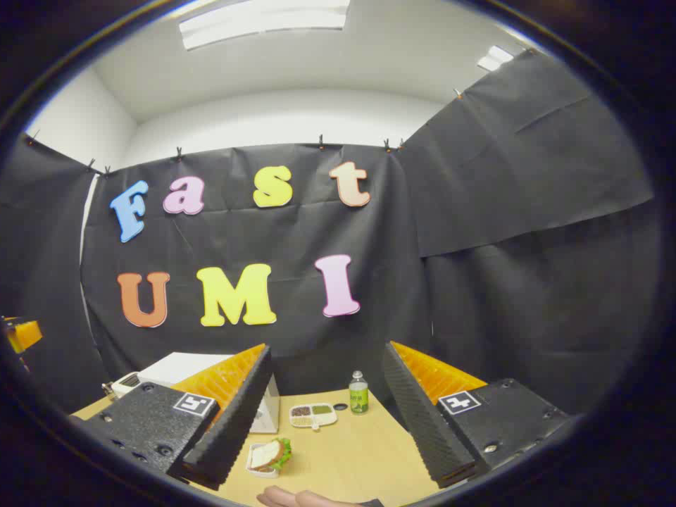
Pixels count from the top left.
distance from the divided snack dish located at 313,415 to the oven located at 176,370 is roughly 50.1 cm
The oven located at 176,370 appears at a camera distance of 49.8 cm.
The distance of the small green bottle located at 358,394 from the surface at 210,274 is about 79.6 cm.
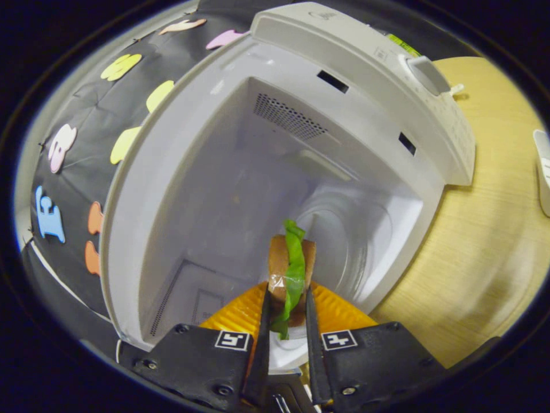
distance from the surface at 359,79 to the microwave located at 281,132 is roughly 9.2 cm
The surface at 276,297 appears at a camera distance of 11.6 cm.
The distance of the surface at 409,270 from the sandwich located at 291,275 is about 13.4 cm.
